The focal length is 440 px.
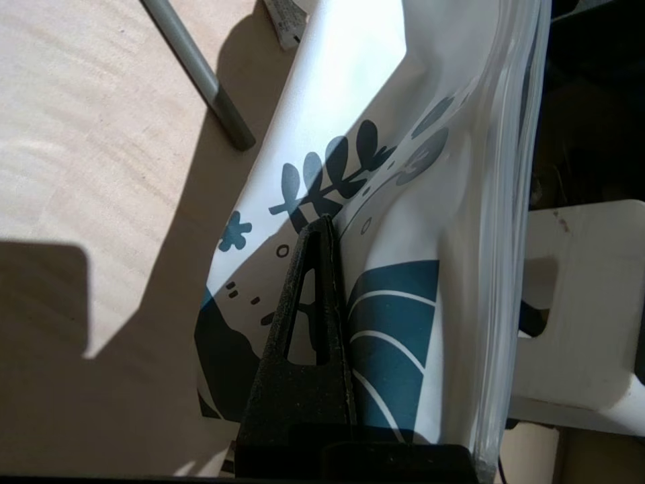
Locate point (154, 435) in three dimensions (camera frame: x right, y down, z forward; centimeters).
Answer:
(-7.3, 8.4, 18.5)

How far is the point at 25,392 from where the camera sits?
157mm

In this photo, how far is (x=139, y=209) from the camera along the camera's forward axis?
0.617ft

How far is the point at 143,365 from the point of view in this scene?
184 mm

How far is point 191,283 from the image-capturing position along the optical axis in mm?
200

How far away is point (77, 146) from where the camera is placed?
0.175m

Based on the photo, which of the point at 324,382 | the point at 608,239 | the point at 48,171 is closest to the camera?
the point at 324,382

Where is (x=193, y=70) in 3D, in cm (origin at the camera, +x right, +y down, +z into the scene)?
(-6.2, -8.2, 20.6)

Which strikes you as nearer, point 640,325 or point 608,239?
point 640,325

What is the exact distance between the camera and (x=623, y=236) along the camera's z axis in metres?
0.288

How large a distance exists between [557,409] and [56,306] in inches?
11.22

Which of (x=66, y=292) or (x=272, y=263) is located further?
(x=66, y=292)

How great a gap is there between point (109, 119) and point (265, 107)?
0.266 ft

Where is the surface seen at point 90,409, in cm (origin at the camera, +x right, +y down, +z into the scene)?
(-9.4, 6.8, 17.0)

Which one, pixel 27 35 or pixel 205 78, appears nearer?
pixel 27 35

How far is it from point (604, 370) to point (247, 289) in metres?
0.226

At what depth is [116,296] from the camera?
17.9 cm

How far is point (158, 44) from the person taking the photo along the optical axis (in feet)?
0.653

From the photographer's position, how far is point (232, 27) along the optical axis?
0.739 feet

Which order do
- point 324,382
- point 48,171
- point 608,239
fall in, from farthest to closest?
1. point 608,239
2. point 48,171
3. point 324,382

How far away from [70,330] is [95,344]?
0.011 metres

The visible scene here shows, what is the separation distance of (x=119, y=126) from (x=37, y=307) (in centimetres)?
8.2

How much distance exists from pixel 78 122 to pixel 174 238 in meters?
0.062
